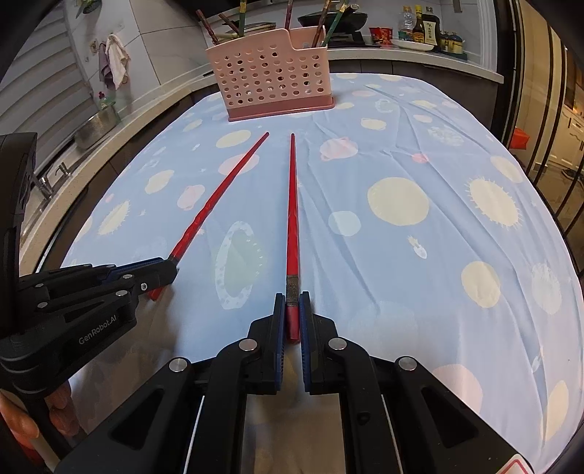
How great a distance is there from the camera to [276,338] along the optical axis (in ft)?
0.27

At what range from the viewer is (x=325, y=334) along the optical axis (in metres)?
0.09

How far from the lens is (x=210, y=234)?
0.583 ft

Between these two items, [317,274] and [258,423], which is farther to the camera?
[317,274]

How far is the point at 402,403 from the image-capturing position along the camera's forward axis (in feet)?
0.17

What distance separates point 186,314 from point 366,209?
0.495 feet

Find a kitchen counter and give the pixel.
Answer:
(419, 58)

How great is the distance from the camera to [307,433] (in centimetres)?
8.3

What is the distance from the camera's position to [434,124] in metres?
0.24

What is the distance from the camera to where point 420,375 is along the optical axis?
0.185ft

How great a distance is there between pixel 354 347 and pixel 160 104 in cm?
85.2

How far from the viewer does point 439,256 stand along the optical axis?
0.13m

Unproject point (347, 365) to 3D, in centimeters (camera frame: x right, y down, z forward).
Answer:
(1.8, 3.9, 6.4)

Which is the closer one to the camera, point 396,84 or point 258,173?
point 258,173

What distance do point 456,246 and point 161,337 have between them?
216mm

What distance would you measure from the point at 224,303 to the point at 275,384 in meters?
0.08

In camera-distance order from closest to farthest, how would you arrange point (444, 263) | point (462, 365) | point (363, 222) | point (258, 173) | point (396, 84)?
point (462, 365) < point (444, 263) < point (363, 222) < point (258, 173) < point (396, 84)

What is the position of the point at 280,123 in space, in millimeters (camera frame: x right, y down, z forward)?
(-18, -174, 291)
